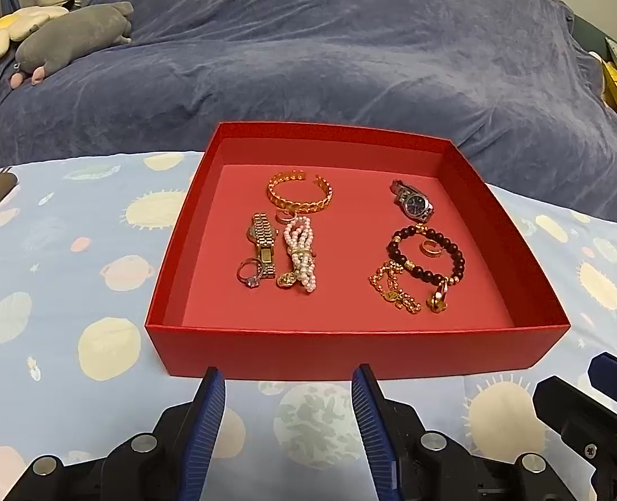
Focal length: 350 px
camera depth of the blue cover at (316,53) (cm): 77.4
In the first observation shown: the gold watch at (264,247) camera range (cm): 25.1
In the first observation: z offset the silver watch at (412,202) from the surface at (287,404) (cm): 13.5
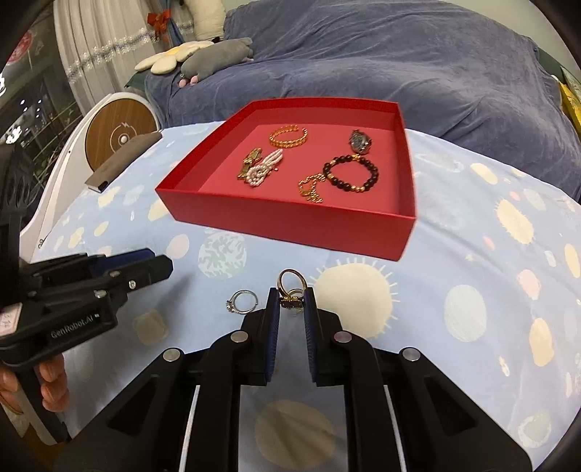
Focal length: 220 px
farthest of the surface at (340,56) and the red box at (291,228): surface at (340,56)
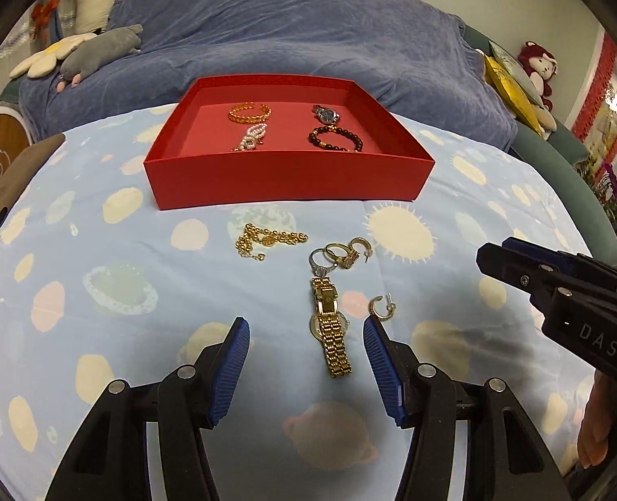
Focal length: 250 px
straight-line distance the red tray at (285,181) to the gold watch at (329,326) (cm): 11.2
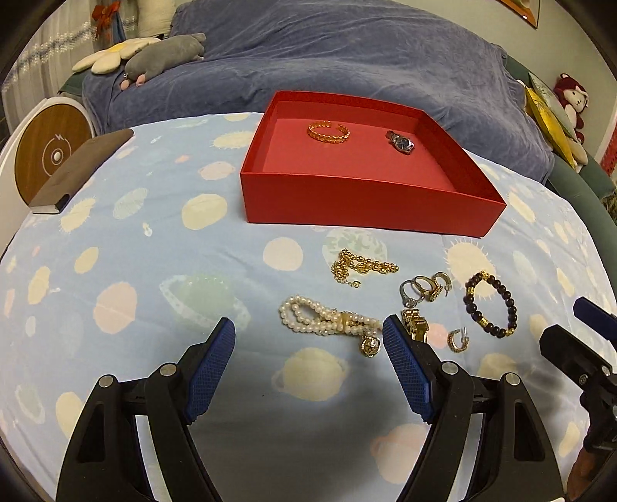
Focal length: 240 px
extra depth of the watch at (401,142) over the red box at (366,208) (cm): 11.0
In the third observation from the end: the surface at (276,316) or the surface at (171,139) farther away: surface at (171,139)
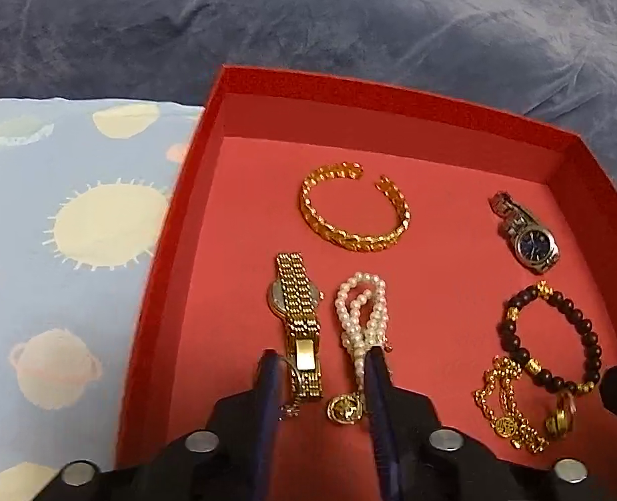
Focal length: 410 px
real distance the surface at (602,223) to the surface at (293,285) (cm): 19.5
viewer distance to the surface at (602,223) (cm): 21.0
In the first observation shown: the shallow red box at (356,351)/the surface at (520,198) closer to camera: shallow red box at (356,351)
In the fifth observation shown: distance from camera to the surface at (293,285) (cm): 17.5
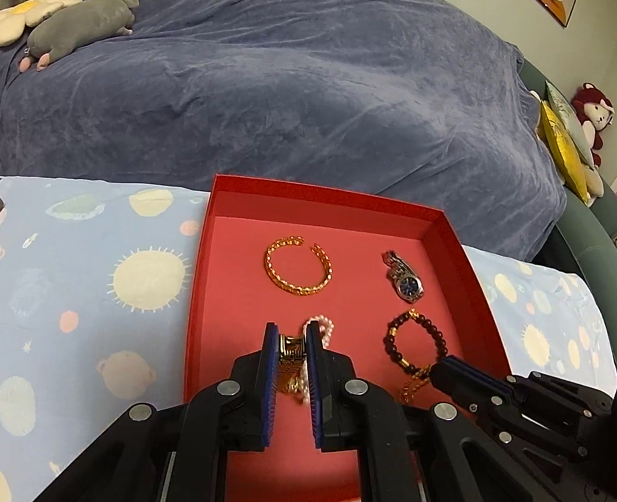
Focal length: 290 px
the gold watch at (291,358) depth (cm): 12.6
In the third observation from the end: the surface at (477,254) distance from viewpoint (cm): 19.5
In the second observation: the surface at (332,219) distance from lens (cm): 15.1
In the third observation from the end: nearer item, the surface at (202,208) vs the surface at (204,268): surface at (204,268)
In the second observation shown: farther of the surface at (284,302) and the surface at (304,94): surface at (304,94)
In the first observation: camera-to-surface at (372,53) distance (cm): 84.1
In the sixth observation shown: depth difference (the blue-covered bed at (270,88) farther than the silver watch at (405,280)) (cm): 32.1
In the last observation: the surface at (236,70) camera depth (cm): 57.2
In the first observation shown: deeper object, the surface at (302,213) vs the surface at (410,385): surface at (302,213)
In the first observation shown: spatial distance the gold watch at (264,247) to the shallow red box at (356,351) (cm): 11.6
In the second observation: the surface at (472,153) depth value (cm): 24.6
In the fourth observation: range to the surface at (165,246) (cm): 17.2
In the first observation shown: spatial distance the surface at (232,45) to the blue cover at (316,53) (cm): 26.6
